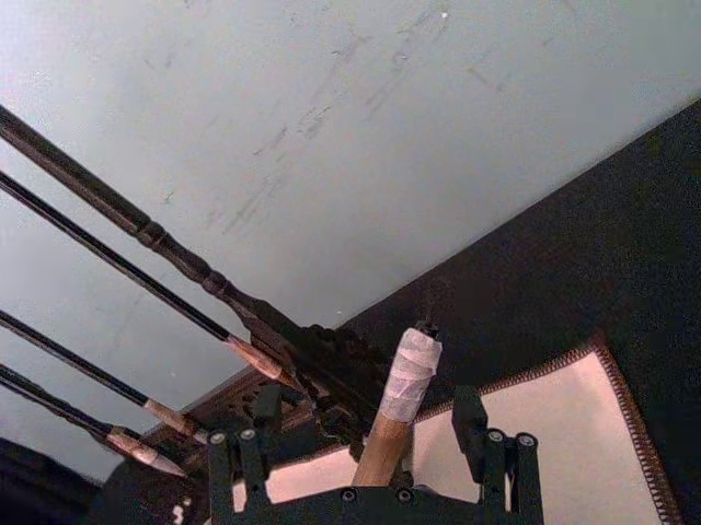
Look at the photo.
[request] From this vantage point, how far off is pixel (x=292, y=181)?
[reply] 0.375 m
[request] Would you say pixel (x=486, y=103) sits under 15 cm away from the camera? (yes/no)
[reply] no
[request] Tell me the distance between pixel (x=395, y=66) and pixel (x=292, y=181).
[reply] 0.128 m
